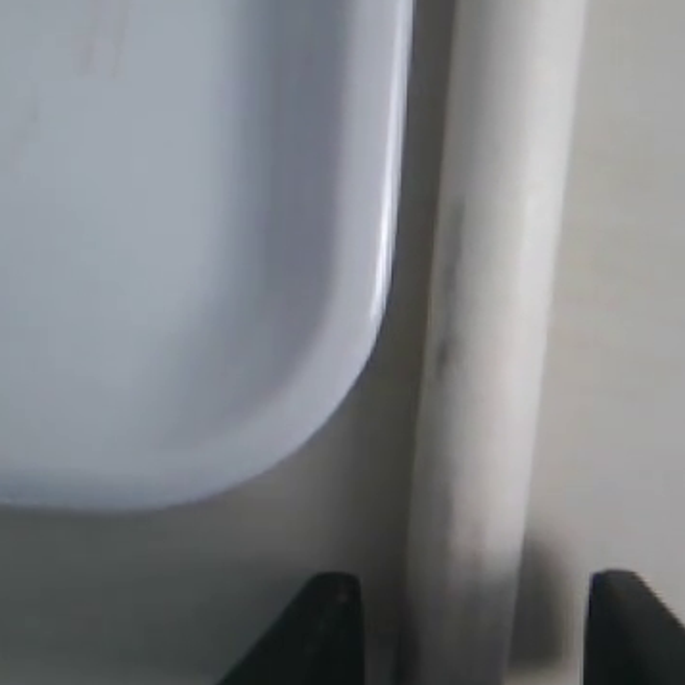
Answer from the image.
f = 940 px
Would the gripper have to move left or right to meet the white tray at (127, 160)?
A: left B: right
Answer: A: left
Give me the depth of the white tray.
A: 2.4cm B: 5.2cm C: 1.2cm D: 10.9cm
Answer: D: 10.9cm
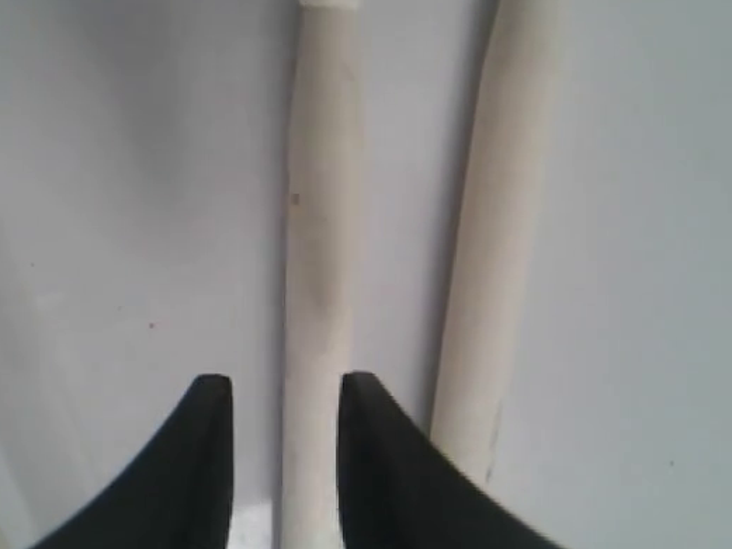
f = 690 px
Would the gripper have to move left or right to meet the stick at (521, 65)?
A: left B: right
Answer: B: right
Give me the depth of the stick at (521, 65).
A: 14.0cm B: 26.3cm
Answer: A: 14.0cm
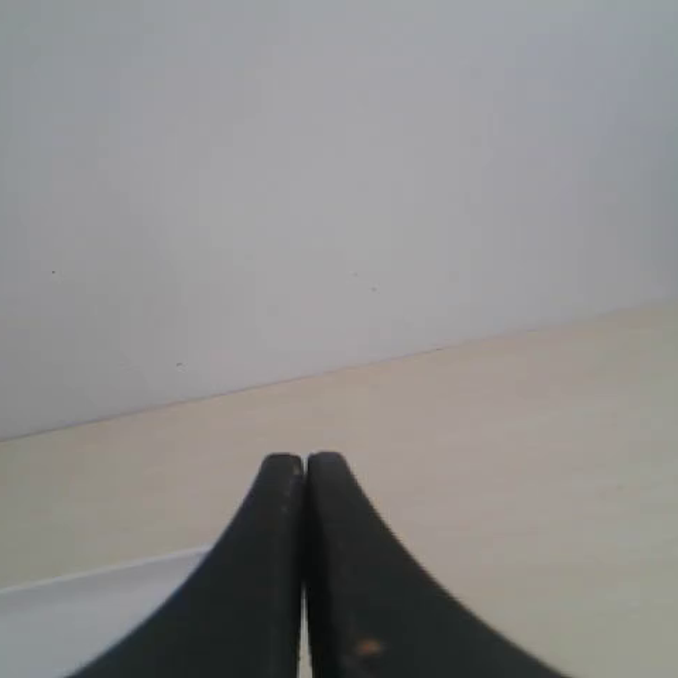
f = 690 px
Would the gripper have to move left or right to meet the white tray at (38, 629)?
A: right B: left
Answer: B: left
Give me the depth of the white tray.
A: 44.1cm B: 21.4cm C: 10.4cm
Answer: A: 44.1cm
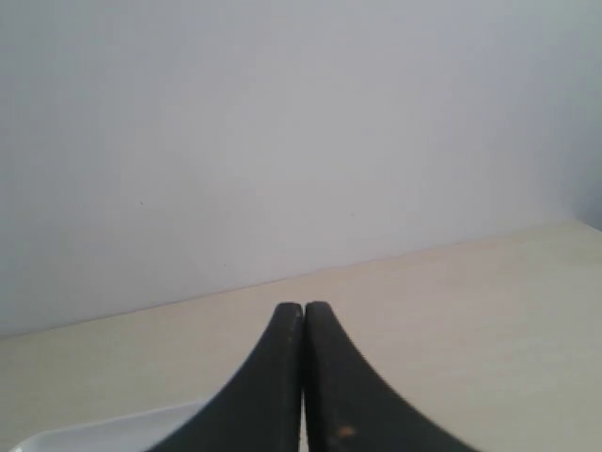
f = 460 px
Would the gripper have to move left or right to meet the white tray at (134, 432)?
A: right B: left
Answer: B: left
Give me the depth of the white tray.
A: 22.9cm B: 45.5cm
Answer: B: 45.5cm
